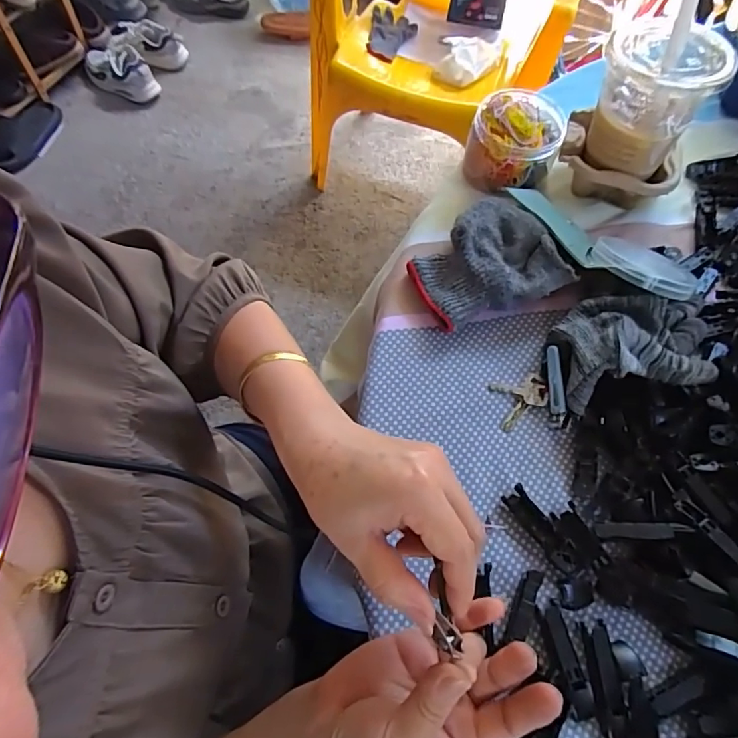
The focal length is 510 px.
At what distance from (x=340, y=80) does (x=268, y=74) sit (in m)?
0.76

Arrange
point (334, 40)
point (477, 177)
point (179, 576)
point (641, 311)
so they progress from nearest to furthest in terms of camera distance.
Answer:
point (179, 576)
point (641, 311)
point (477, 177)
point (334, 40)

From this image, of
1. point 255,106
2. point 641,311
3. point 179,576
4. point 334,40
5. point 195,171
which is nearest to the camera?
point 179,576

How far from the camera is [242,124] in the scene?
1.75 metres

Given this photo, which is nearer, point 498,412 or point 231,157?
point 498,412

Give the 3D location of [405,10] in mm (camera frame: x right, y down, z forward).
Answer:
(99, -975, 1391)

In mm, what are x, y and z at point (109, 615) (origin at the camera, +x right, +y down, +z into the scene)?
(-134, 127, 258)

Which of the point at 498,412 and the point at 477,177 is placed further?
the point at 477,177

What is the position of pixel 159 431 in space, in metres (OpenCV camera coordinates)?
(-0.135, 0.040, 0.325)

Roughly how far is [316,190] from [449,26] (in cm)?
56.8

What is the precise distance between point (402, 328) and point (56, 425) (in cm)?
26.4

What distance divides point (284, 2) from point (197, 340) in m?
2.13

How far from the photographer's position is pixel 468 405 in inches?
15.70

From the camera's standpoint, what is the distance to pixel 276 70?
1.86 meters

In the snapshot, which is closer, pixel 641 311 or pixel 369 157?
pixel 641 311

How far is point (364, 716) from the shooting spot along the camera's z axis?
25.8 centimetres

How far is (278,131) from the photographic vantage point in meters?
1.72

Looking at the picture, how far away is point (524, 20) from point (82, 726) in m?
1.95

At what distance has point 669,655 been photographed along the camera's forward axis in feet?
1.10

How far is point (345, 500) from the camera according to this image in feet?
0.81

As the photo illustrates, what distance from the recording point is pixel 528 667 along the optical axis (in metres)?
0.25

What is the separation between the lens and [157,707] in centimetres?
26.5

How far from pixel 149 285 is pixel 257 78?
1.83 meters
